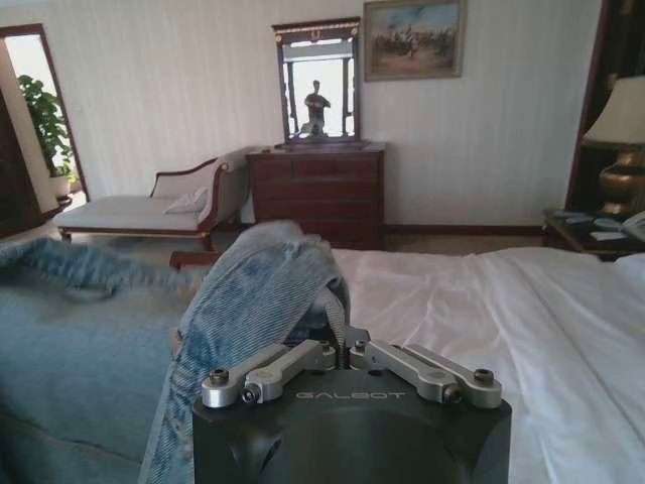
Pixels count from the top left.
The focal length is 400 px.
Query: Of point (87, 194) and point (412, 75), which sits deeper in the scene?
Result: Point (87, 194)
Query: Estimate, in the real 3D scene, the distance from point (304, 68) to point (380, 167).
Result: Roughly 1.17 metres
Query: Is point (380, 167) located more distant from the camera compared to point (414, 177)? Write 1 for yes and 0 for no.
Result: 0
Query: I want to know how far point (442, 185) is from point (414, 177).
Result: Roughly 0.27 metres
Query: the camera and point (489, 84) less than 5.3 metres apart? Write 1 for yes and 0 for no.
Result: 1
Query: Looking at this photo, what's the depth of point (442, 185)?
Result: Roughly 3.70 metres
